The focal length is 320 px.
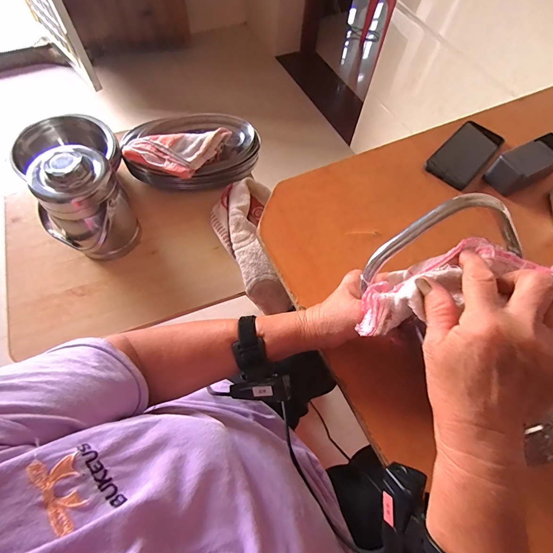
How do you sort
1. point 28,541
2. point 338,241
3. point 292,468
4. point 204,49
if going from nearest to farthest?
point 28,541, point 292,468, point 338,241, point 204,49

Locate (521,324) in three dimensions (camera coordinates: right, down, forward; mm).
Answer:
(171, 33, 222)

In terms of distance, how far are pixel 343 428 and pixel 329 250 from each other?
2.161 ft

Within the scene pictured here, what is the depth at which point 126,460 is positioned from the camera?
21.9cm

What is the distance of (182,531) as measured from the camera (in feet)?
0.66

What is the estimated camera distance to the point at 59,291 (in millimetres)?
640

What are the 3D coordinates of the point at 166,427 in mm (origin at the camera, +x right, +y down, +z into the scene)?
(-92, 126, 263)

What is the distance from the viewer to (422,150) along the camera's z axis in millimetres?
550

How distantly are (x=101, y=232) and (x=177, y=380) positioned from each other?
37.7cm

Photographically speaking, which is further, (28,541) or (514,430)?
(514,430)

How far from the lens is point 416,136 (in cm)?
57.3

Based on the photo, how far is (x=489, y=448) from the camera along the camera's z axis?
21.7 cm

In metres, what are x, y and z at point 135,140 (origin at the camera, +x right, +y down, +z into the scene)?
(-0.320, -0.308, 0.711)

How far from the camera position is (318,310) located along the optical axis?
1.196 ft

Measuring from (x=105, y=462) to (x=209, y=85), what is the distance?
75.98 inches

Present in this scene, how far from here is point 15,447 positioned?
0.18 meters

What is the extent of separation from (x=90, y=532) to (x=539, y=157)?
0.70 metres

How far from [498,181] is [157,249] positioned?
2.204 feet

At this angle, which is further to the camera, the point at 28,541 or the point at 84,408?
the point at 84,408

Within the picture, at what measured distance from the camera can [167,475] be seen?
0.22 meters

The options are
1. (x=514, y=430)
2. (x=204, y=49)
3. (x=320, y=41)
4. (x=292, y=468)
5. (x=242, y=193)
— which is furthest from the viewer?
(x=320, y=41)

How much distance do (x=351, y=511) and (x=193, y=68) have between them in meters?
1.96

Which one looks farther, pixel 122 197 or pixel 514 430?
pixel 122 197
